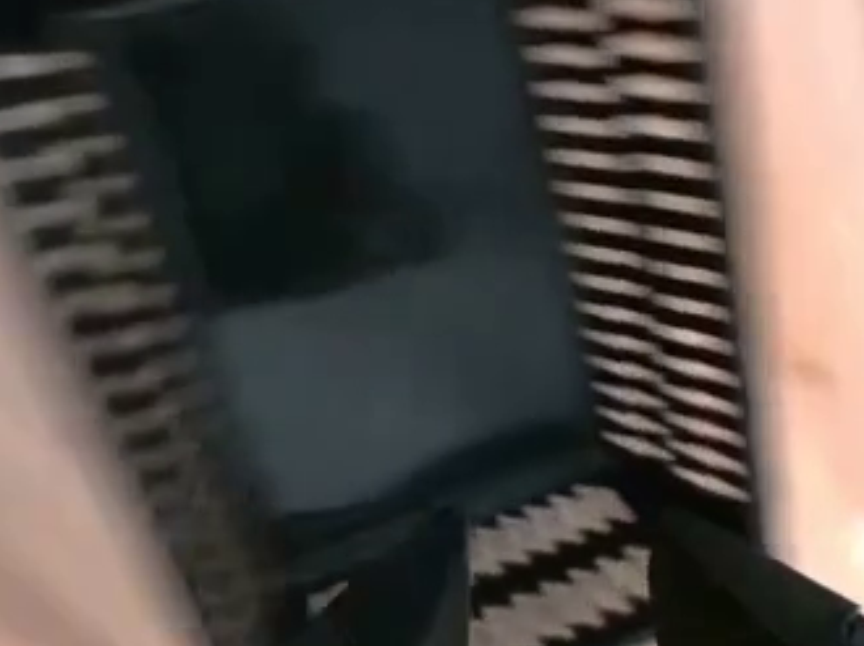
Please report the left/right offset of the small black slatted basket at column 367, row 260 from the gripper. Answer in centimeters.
left 3.7 cm
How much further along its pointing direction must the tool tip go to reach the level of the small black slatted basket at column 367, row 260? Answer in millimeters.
84 mm
